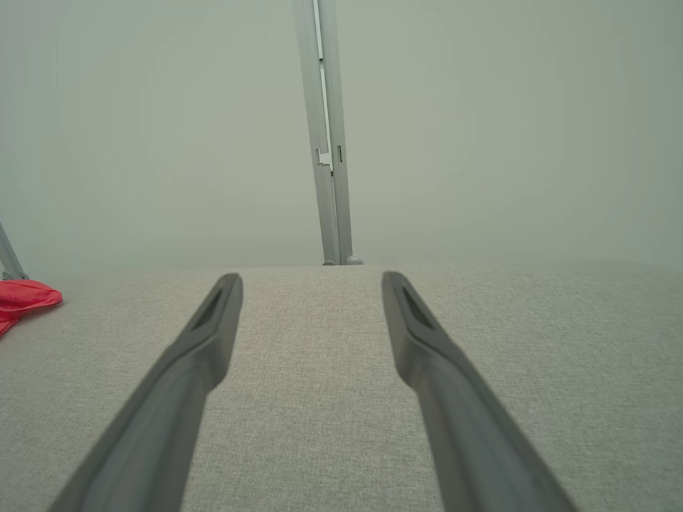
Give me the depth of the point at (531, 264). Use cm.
That's 49.0 centimeters.
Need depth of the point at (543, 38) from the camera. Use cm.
Roughly 64.6 centimeters from the viewpoint.
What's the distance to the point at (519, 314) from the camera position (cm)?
Depth: 37.8 centimeters.
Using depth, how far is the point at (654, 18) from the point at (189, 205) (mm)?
About 963 millimeters.
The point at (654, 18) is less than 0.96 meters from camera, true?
Yes
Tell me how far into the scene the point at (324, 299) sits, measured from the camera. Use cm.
Roughly 42.2 centimeters.
